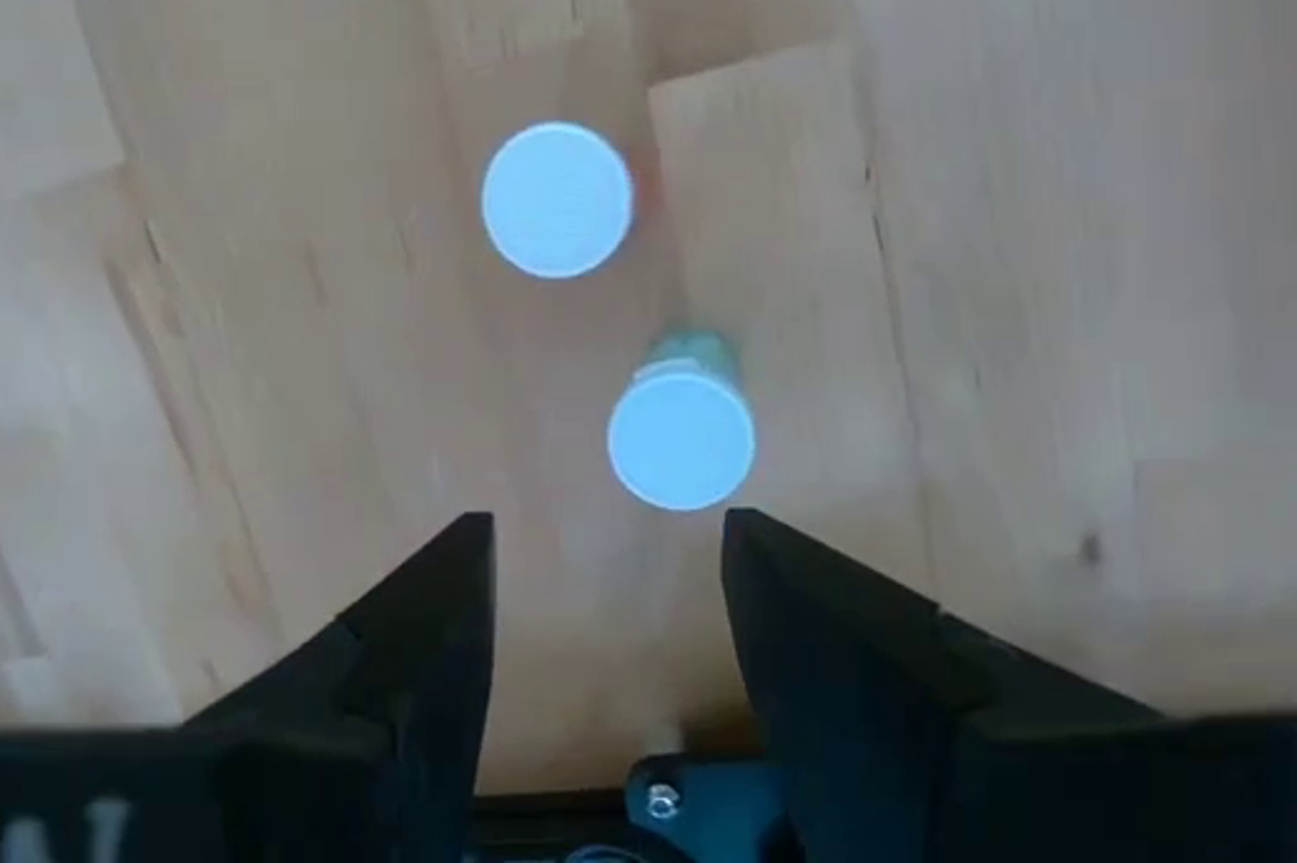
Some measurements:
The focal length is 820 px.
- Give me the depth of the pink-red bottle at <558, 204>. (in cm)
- Its depth is about 13.9 cm.
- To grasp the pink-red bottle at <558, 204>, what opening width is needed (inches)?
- That'd be about 1.0 in.
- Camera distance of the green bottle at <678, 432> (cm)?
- 14.4 cm or so.
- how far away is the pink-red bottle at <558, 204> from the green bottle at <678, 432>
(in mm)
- It's about 45 mm.
